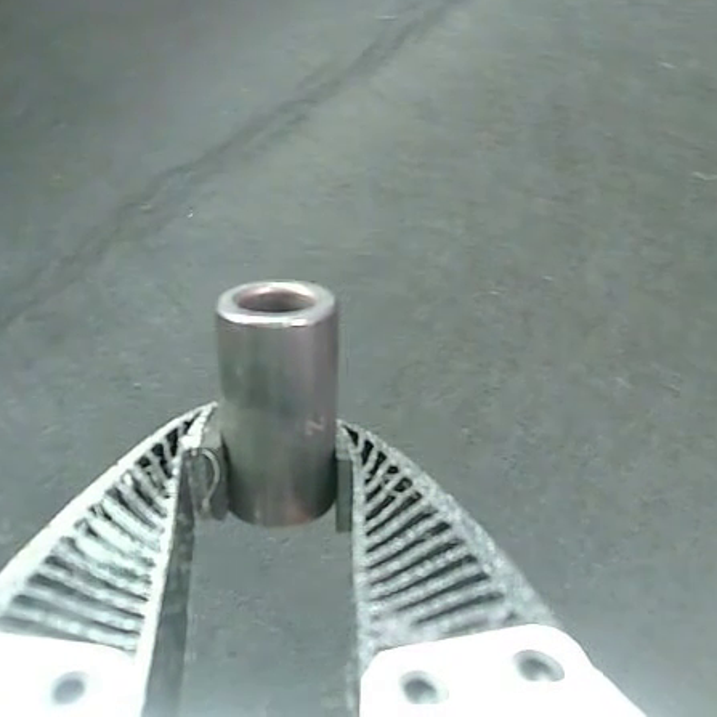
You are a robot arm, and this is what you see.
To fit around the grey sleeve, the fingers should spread 1.9 centimeters.
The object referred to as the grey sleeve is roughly 4.1 centimeters long.
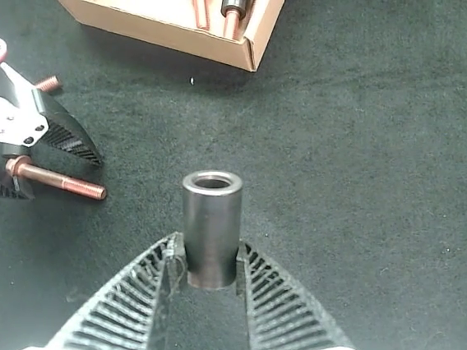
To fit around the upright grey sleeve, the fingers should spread 1.8 centimeters.
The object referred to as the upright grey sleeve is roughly 4.0 centimeters long.
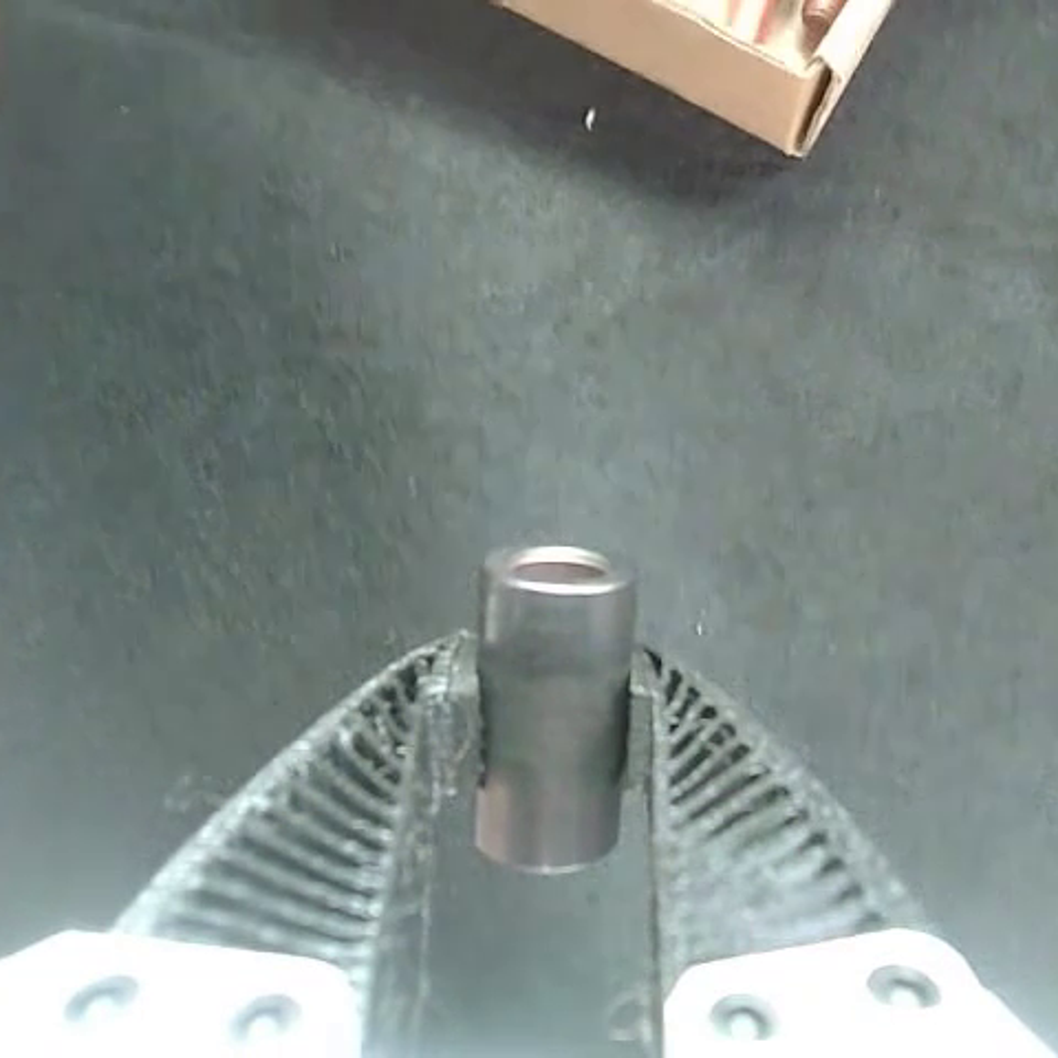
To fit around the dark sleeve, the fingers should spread 1.8 centimeters.
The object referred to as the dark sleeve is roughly 4.0 centimeters long.
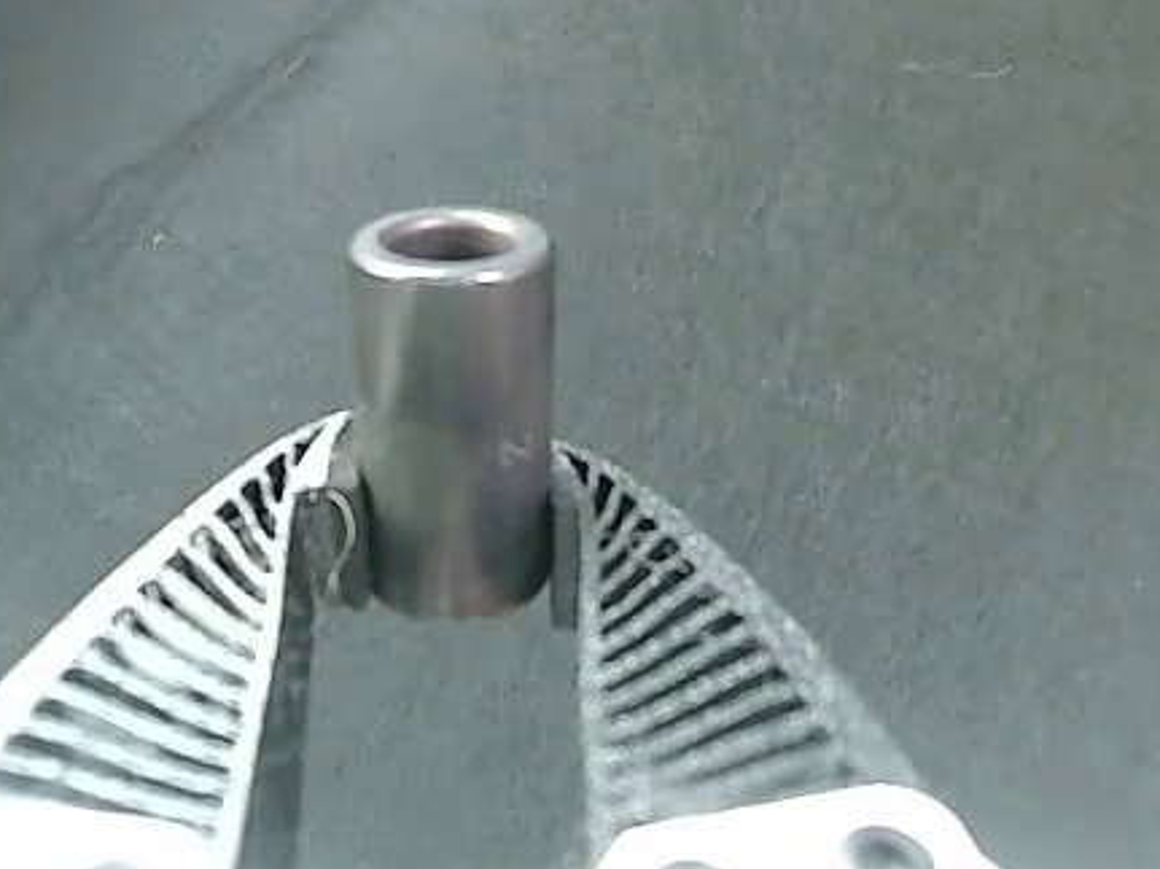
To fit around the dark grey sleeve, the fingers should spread 1.9 centimeters.
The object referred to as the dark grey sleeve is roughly 4.1 centimeters long.
